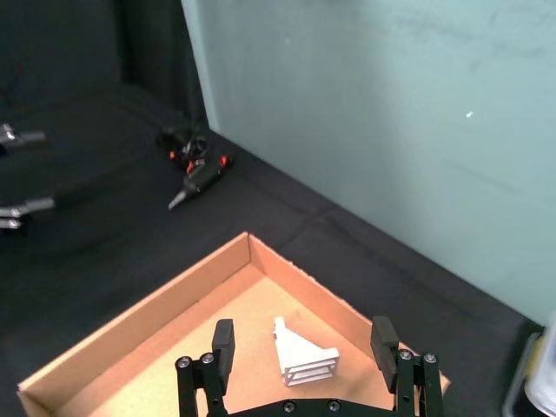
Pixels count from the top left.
Comparing the spot at pixel (252, 362) with the spot at pixel (510, 164), the object at greater depth is the spot at pixel (510, 164).
Comparing the spot at pixel (310, 364) with the spot at pixel (36, 162), the object at greater depth is the spot at pixel (36, 162).
Comparing the spot at pixel (84, 363) with the spot at pixel (108, 191), the object at greater depth is the spot at pixel (108, 191).
As far as I can tell, the spot at pixel (380, 20) is 55.8cm from the camera.
A straight line from the spot at pixel (510, 164) to the spot at pixel (380, 20) would be 30.7cm long.
